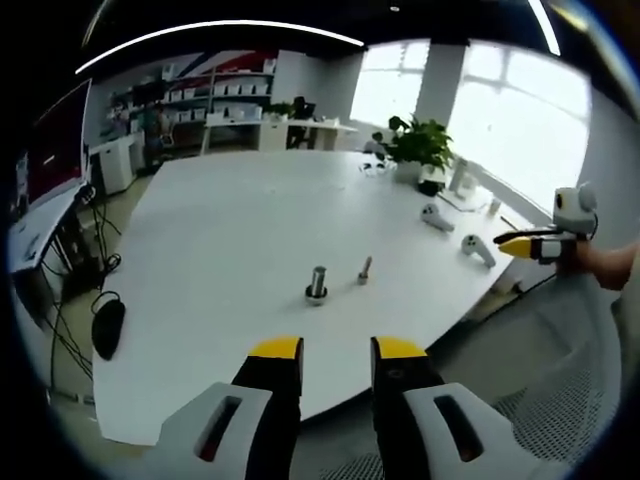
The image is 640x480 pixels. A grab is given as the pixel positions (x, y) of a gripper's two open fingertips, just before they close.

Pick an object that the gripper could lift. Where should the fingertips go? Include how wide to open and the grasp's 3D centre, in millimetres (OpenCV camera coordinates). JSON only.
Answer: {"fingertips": [[308, 278], [329, 288]], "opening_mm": 38, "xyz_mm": [-23, 62, 327]}

